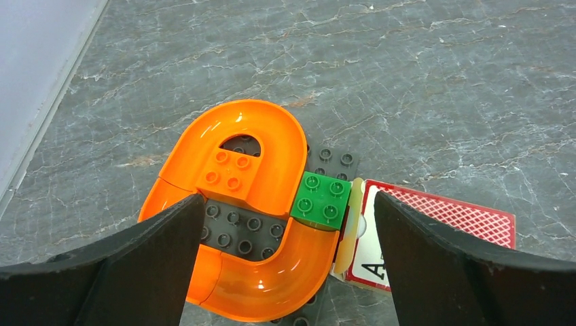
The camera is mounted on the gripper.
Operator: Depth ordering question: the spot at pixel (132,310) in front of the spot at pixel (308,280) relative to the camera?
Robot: yes
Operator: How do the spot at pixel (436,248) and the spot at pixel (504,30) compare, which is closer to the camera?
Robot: spot at pixel (436,248)
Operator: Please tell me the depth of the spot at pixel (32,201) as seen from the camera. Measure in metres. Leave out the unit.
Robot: 0.234
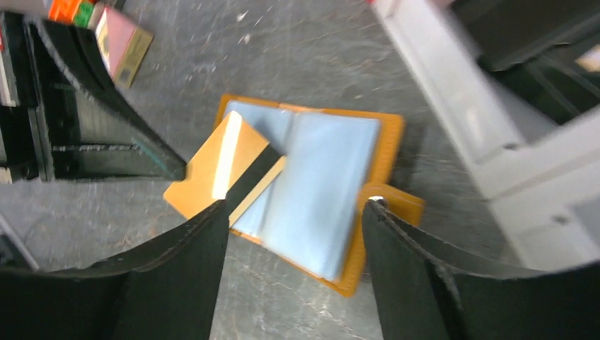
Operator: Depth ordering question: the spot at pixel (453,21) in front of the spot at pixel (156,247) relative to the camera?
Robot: no
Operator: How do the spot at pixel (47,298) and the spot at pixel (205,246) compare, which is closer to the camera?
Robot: spot at pixel (47,298)
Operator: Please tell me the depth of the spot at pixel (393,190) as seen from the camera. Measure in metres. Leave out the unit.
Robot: 0.157
